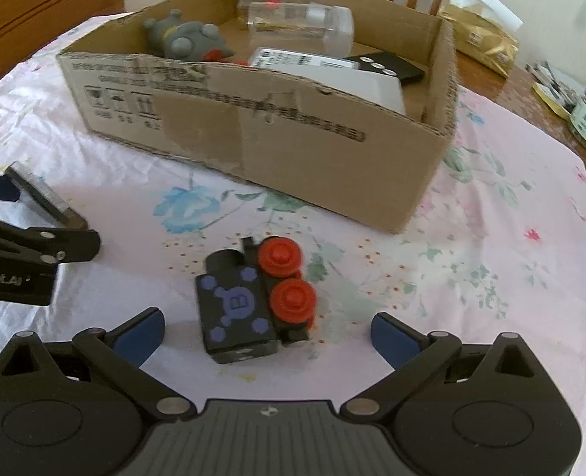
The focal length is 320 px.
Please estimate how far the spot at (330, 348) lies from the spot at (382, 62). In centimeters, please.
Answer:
Straight line: 24.7 cm.
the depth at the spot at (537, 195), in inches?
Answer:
The depth is 8.6 in.
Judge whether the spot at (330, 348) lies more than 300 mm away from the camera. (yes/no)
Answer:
no
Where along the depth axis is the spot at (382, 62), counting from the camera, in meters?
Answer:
It's roughly 0.254 m from the lens.
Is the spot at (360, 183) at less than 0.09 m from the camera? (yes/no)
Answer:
no
